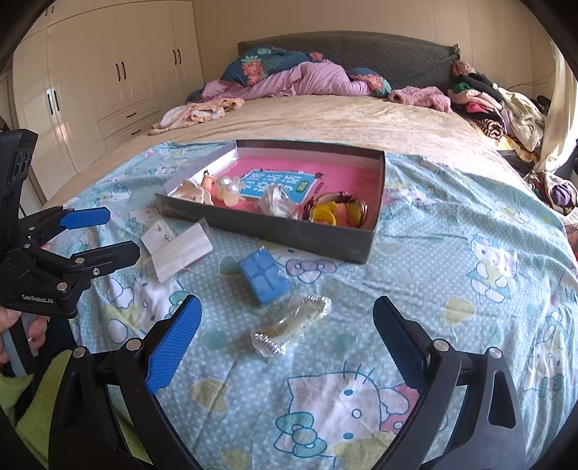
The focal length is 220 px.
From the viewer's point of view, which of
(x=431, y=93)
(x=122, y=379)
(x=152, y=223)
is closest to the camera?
(x=122, y=379)

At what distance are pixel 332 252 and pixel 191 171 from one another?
11.01 inches

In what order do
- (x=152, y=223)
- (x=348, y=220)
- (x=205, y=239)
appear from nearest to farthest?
(x=205, y=239)
(x=348, y=220)
(x=152, y=223)

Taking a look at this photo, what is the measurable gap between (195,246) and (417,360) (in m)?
0.21

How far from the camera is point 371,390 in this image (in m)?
0.12

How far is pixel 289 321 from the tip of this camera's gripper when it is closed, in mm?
41

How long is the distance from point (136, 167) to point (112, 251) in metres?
0.55

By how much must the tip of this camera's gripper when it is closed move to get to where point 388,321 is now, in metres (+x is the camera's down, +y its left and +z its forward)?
(0.004, -0.047, -0.036)

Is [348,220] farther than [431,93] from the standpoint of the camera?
No

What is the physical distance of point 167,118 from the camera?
3.051ft

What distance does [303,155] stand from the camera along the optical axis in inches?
15.50

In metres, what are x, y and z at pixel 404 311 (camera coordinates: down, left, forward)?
(0.062, -0.098, 0.160)

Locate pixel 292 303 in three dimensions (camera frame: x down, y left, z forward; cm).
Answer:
(5.4, -0.4, 17.9)

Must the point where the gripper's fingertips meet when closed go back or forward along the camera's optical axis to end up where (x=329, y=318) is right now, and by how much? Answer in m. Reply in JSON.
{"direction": "forward", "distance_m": 0.043}

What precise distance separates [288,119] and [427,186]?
0.55m

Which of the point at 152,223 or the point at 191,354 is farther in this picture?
the point at 152,223

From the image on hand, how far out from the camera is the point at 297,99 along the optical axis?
3.593 feet

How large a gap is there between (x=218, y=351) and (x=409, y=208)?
0.892ft

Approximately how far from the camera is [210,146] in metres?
0.53

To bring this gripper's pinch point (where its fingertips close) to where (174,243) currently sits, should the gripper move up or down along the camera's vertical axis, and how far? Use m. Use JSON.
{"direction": "up", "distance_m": 0.030}

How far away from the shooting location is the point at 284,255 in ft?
0.73

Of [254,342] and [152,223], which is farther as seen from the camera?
[152,223]

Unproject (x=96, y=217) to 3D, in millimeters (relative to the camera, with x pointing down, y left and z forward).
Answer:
(-21, 200, 168)

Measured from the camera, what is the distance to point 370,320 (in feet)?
0.54

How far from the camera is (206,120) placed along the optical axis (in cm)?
90.6

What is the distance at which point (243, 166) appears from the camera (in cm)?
40.2

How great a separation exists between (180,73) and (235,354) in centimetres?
302.7
